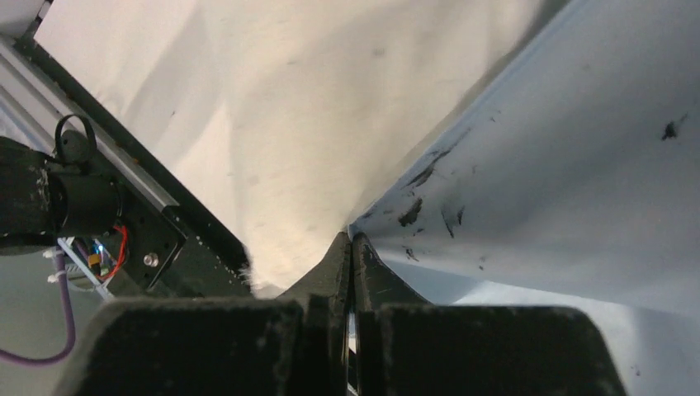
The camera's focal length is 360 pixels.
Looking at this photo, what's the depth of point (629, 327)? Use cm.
23.3 centimetres

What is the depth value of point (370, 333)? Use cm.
4.2 centimetres

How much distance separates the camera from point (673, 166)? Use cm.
21.0 centimetres

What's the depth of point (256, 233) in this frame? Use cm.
31.5 centimetres

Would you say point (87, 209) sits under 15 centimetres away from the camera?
No

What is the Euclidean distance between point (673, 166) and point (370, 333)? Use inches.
10.0 inches

